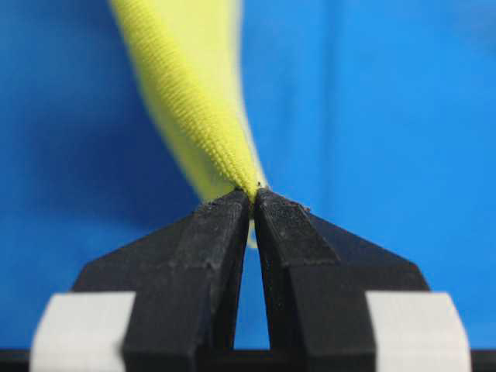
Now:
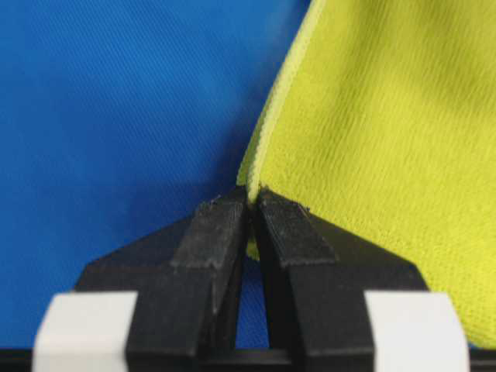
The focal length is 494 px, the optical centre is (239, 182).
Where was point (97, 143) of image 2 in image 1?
out of view
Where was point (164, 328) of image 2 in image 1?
on the gripper
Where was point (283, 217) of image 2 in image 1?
on the gripper
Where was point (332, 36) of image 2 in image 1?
out of view
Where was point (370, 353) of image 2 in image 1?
on the gripper
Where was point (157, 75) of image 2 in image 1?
out of view
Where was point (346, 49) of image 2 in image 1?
out of view
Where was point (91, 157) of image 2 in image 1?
out of view
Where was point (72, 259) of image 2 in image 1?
out of view
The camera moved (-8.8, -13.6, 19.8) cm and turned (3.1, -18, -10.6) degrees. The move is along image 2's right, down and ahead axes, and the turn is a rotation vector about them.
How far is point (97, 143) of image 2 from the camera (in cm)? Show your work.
In image 1: out of view, so can't triangulate
Depth ≈ 19.2 cm
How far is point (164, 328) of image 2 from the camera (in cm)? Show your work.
In image 1: it moves with the camera, so can't triangulate
Depth ≈ 6.6 cm
